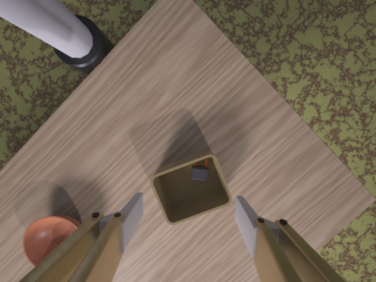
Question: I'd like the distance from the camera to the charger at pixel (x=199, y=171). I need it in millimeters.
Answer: ~304 mm

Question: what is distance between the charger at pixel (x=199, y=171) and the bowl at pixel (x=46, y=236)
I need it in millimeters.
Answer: ~341 mm

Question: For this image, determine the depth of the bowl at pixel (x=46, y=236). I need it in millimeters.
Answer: ~332 mm

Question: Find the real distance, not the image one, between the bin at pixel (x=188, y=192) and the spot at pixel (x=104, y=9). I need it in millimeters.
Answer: ~1284 mm

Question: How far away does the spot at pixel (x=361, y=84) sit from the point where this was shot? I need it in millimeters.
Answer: ~1071 mm

